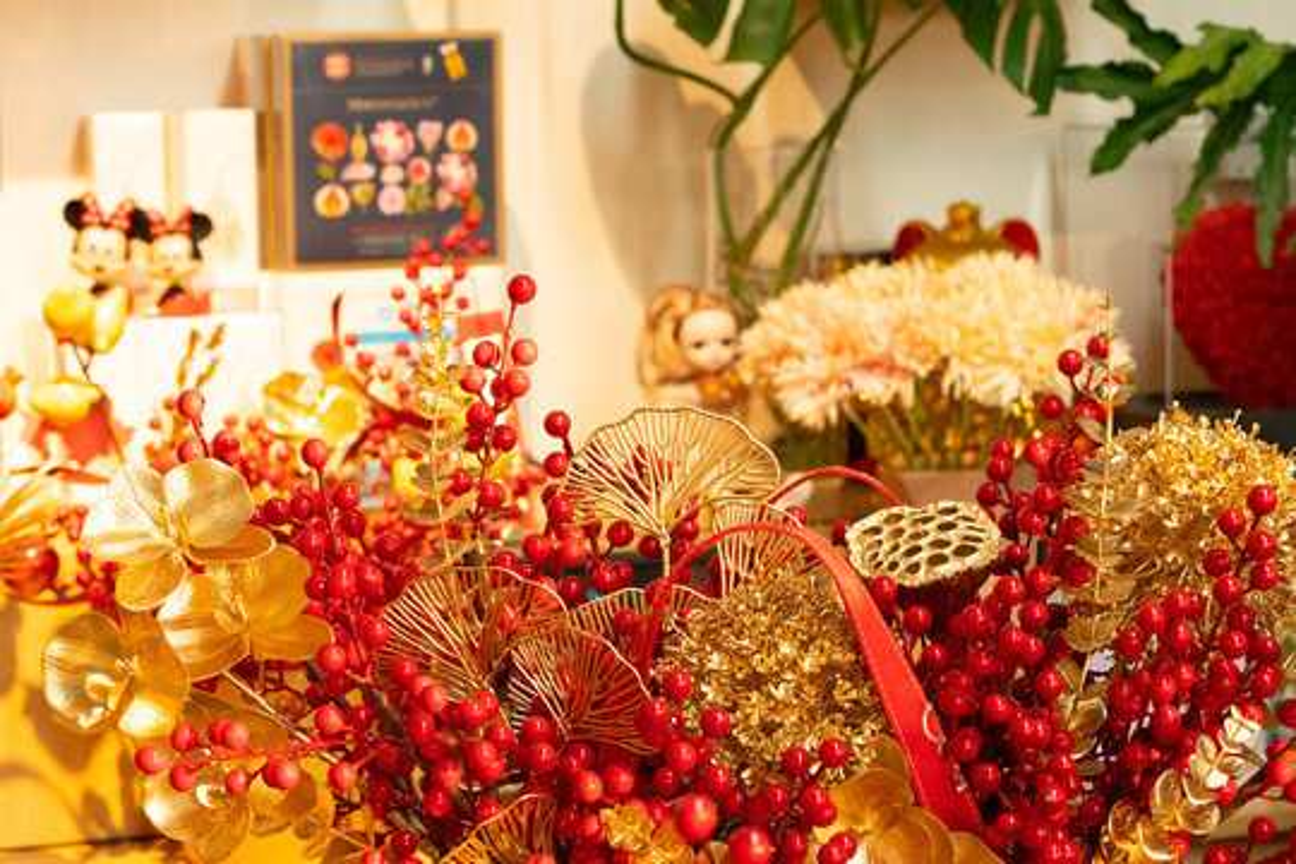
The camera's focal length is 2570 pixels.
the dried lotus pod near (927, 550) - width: 0.09 m
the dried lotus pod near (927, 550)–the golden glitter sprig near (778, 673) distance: 0.12 m
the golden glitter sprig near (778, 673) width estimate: 0.14 m
